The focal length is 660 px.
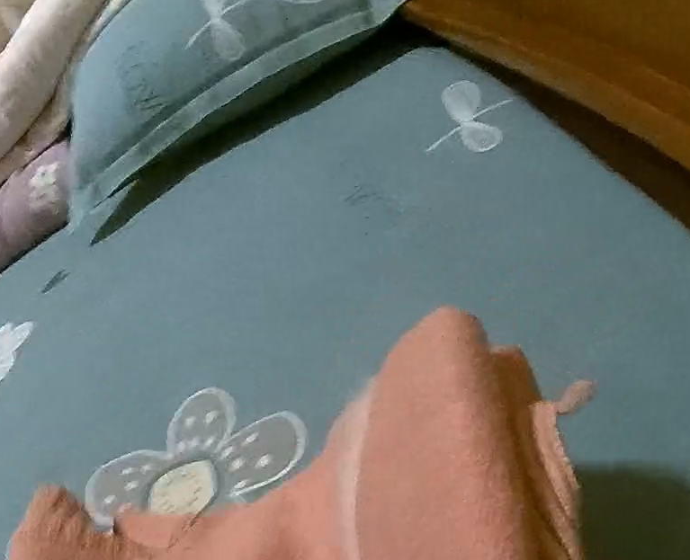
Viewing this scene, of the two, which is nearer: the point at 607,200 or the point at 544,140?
the point at 607,200

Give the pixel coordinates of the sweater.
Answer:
[456,532]

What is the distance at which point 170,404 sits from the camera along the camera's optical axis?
410mm

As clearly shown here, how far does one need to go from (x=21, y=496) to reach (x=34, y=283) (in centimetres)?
35.3

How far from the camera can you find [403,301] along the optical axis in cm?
37.7

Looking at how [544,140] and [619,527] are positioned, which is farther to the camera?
[544,140]

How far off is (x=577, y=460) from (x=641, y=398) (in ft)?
0.132

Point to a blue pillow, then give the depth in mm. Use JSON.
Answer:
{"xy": [240, 47], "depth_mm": 646}

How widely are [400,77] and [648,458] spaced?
0.476 m

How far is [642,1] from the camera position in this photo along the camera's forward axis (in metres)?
0.281

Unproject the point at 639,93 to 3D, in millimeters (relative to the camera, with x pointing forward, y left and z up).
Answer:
(306, -144, 100)

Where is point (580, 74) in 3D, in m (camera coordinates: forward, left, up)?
(0.352, -0.129, 0.122)

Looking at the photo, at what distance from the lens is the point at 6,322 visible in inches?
26.27

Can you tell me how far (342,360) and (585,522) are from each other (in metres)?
0.170

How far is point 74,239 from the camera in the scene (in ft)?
2.438

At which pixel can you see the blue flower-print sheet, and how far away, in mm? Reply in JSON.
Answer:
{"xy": [294, 244], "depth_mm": 481}

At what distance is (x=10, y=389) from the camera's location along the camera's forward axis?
0.545 metres

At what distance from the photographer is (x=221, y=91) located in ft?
2.159

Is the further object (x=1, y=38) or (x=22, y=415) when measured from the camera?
(x=1, y=38)

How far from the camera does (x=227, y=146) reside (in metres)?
0.700
